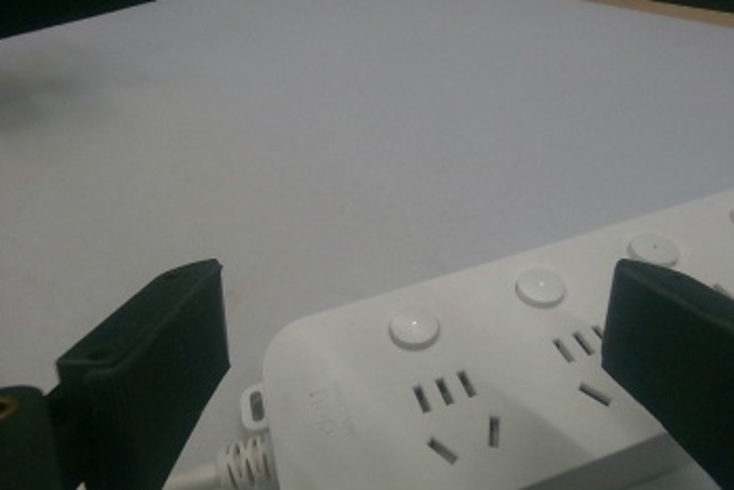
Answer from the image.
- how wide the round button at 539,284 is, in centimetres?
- 1.4 cm
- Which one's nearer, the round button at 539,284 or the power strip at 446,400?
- the power strip
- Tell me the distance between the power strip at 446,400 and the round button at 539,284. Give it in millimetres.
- 47 mm
